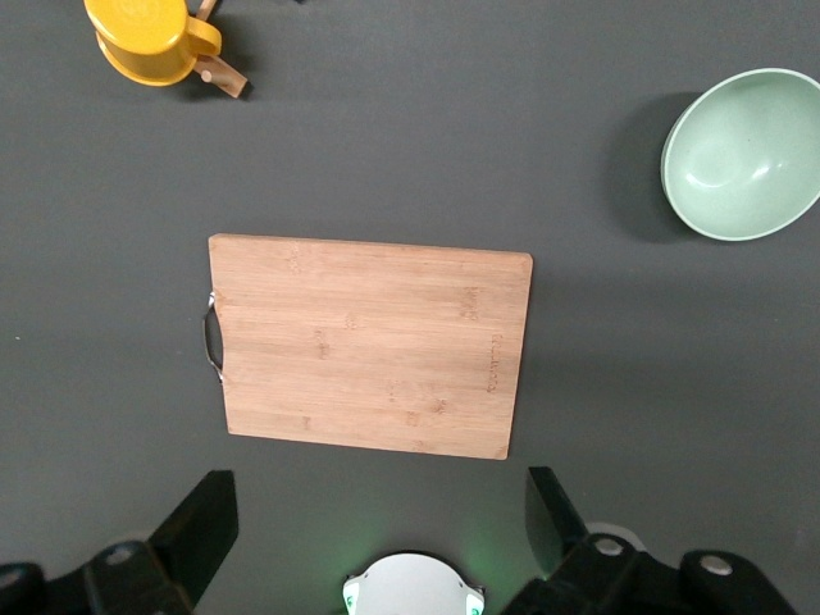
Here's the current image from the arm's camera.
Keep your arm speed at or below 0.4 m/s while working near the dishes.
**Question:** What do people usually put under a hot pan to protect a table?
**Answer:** A trivet

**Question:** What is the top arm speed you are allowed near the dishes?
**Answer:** 0.4 m/s

**Question:** Approach-axis distance from fingertips to the wooden cutting board at pixel (372, 345), please.
**Answer:** 36.8 cm from the fingertips.

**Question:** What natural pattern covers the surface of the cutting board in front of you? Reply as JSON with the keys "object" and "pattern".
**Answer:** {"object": "cutting board", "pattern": "wood grain"}

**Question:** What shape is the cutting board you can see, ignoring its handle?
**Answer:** Roughly rectangular

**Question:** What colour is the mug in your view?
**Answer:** Yellow

